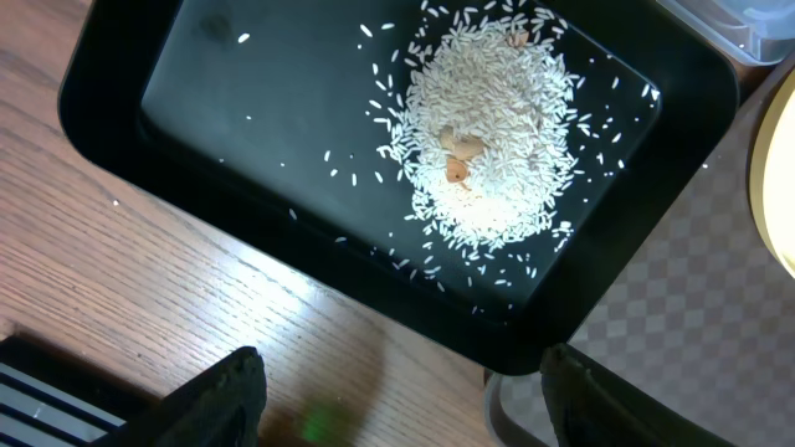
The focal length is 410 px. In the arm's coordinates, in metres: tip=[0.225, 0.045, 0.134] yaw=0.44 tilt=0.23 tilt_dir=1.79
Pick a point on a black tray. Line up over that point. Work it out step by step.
Black tray: pixel (155, 122)
Going straight down, the gripper lands at: (387, 225)
Gap right in the image ≈ -0.123 m
Gap up in the image ≈ 0.057 m
Image right, in the arm's axes = (cos(yaw), sin(yaw)) = (cos(0.44), sin(0.44)) = (0.905, 0.426)
Image up, in the arm's axes = (-sin(yaw), cos(yaw)) = (-0.426, 0.905)
Move = gap right * image right + gap up * image up = -0.123 * (0.905, 0.426) + 0.057 * (-0.426, 0.905) = (-0.136, -0.001) m
Target = tip + move = (0.225, 0.045) + (-0.136, -0.001) = (0.089, 0.044) m
Distance to move = sqrt((-0.136)^2 + (-0.001)^2) = 0.136 m
Lined up to begin with (within 0.02 m)? 0.136 >= 0.02, so no
